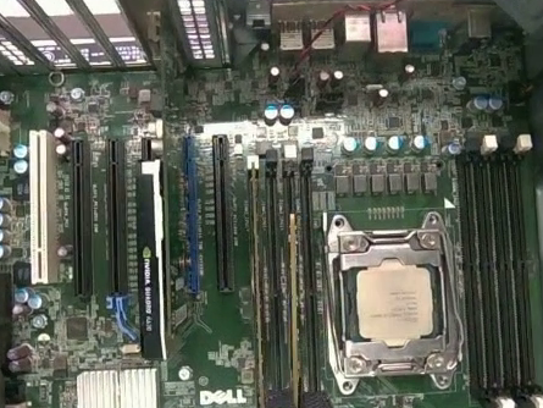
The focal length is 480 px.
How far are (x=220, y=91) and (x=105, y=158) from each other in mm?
79

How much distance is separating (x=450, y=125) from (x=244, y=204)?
0.13m

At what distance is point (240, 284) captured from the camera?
279 mm

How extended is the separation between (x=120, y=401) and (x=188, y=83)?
0.613 ft

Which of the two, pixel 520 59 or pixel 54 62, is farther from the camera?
pixel 520 59

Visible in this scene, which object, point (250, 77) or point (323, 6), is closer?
point (323, 6)

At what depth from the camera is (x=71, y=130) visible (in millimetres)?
284

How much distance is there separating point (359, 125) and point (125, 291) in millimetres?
168

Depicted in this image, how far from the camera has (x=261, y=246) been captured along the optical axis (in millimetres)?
281

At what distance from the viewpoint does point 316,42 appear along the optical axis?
28.1 centimetres

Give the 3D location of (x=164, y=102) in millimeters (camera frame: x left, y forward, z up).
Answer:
(48, 216, 45)

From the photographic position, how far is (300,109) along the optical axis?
29.2cm

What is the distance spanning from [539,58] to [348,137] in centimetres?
11.8

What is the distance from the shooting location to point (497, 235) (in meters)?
0.28

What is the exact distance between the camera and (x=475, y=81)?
29.8 centimetres

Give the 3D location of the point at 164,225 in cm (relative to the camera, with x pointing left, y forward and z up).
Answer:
(4.7, 21.2, -0.9)

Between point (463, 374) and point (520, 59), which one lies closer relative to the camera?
point (463, 374)

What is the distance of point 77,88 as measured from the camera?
288 millimetres

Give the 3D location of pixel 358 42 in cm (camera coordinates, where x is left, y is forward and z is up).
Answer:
(-4.8, 27.1, 8.9)

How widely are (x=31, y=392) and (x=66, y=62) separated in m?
0.19

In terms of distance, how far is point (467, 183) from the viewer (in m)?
0.29
